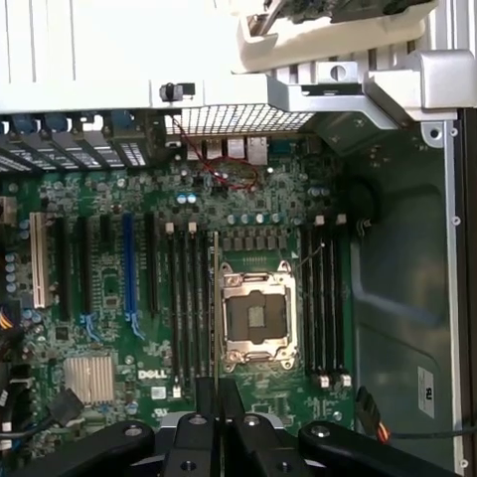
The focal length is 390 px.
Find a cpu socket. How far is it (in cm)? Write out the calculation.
Location: (259, 300)
Endpoints: (258, 272), (260, 361)
Span in the image = √((260 − 258)² + (361 − 272)²) = 89 px
Physical span ≈ 8.3 cm
Depth = focal length × physical span ÷ span in the image = 390 × 8.3 ÷ 89 = 36.4 cm
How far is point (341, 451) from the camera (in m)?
0.092
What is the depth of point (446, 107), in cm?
21.8
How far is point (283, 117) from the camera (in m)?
0.277
